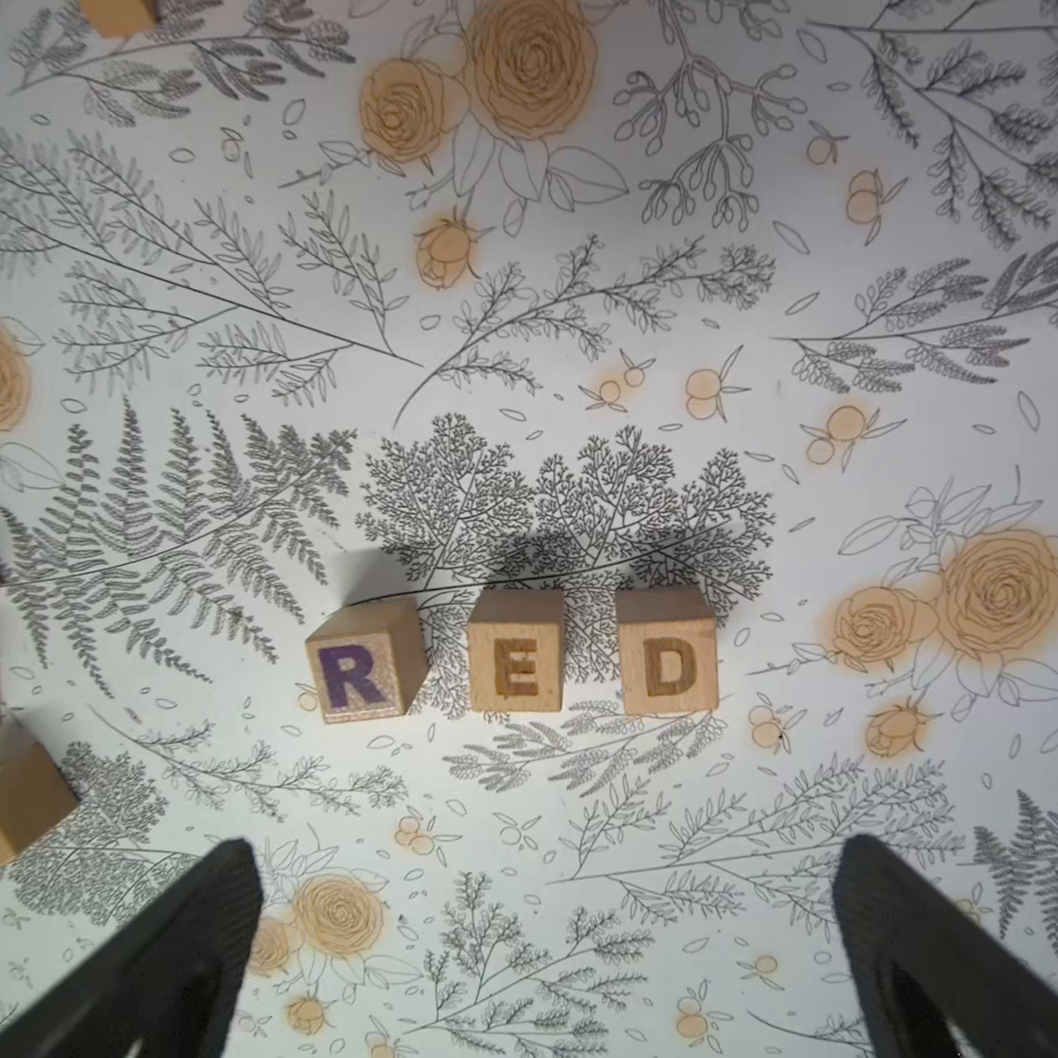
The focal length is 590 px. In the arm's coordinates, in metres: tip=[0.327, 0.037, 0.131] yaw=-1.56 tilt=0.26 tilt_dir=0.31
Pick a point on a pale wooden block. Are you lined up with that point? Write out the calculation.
Pale wooden block: at (517, 619)
Spot straight below the gripper: (566, 635)
Offset right in the picture: about -0.016 m
Offset up in the picture: about 0.005 m
Picture right, in the arm's axes = (cos(yaw), sin(yaw)) = (cos(-1.56), sin(-1.56)) = (0.011, -1.000)
Picture up, in the arm's axes = (-sin(yaw), cos(yaw)) = (1.000, 0.011)
Move = offset right * picture right + offset up * picture up = -0.016 * (0.011, -1.000) + 0.005 * (1.000, 0.011) = (0.005, 0.016) m
Goal = tip + move = (0.327, 0.037) + (0.005, 0.016) = (0.332, 0.053) m
Distance to move = sqrt(0.005^2 + 0.016^2) = 0.017 m
Lined up (within 0.02 m)? 0.017 < 0.02, so yes
